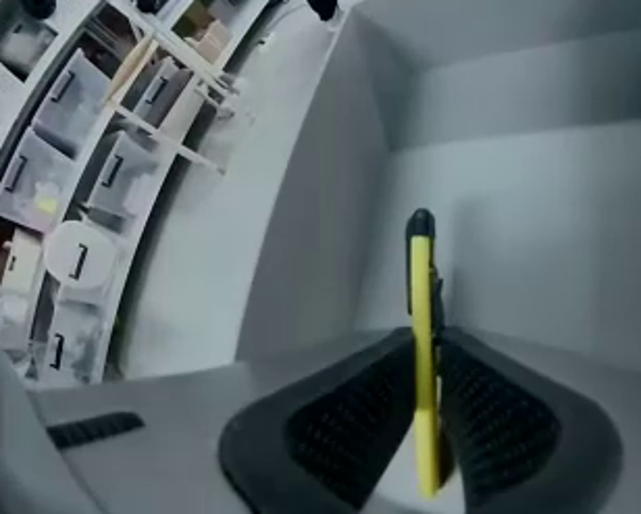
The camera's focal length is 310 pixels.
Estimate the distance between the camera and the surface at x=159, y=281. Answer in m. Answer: 1.80 metres
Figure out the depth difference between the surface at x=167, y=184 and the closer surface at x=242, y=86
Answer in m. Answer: 0.27 metres
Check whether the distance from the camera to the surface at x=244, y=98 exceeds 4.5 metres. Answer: no
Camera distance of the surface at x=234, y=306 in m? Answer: 1.35 metres
